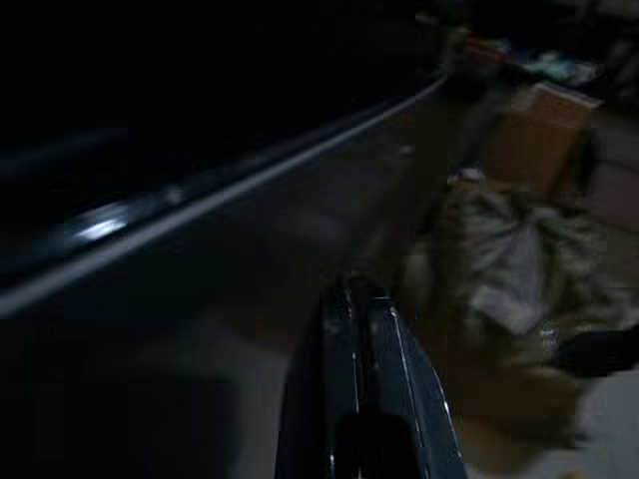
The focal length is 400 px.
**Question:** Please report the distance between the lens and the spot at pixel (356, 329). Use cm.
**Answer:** about 7.8 cm

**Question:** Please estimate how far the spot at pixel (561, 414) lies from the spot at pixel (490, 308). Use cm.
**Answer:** about 32.9 cm

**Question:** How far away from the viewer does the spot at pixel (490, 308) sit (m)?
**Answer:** about 0.905 m

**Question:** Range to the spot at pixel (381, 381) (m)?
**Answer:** about 0.070 m

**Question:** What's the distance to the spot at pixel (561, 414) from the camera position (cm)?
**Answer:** about 95.0 cm

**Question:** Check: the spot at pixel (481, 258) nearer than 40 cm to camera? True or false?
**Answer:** false

